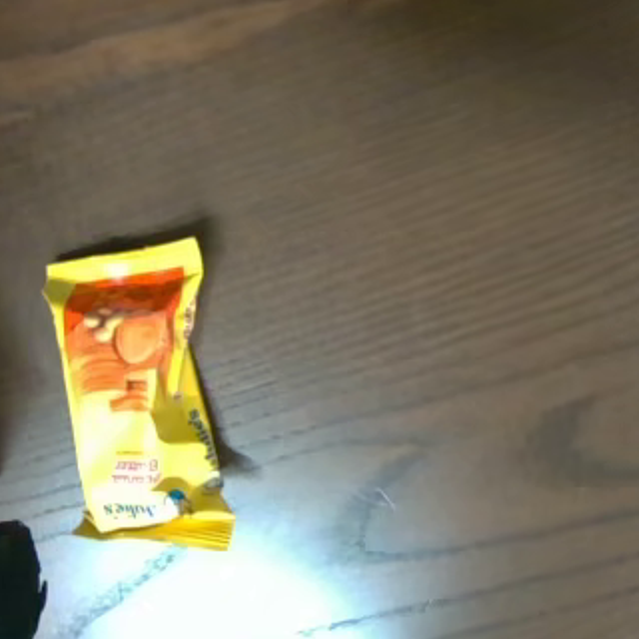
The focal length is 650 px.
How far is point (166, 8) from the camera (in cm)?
25.7
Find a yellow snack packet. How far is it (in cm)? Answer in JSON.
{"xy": [122, 294], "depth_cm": 24.9}
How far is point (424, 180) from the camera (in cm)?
26.7
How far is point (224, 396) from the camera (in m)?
0.273
